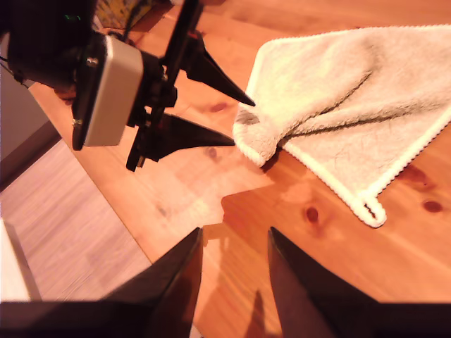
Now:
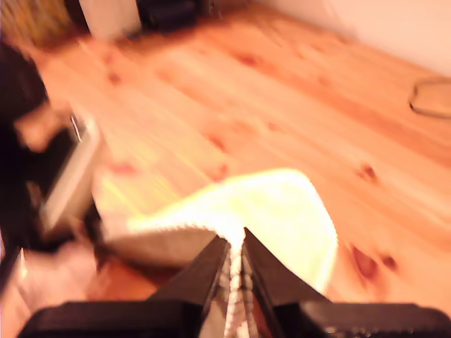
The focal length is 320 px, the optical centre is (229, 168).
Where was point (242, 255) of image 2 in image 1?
moved
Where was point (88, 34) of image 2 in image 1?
[172, 5]
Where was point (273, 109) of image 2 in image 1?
[361, 13]
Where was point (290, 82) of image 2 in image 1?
out of view
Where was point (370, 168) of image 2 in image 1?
out of view
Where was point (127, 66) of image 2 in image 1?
[209, 20]
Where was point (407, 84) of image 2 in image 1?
out of view
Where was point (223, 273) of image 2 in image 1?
moved
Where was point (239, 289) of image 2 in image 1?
moved
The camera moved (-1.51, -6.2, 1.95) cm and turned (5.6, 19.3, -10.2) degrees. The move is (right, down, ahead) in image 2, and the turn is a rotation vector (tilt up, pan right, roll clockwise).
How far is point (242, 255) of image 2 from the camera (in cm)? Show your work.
Same point in image 1: it moved, so can't triangulate
Depth ≈ 11.1 cm
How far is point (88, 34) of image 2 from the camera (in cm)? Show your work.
Same point in image 1: (172, 5)
Lens distortion: small
With the camera's turn undone = (172, 5) rotated by (-5.6, -19.3, 10.2) degrees = (86, 10)
Parallax in y = 10 - 34 = -24 px
Pixels from centre = 10 - 168 = -158 px
Depth = (focal length · move down - pixels from centre · move ahead) / parallax = (320 · (-6.2) - (-158) · 1.95) / (-24) = (-1984 - (-308.1)) / (-24) = -1675.9 / (-24) = 69.8 cm
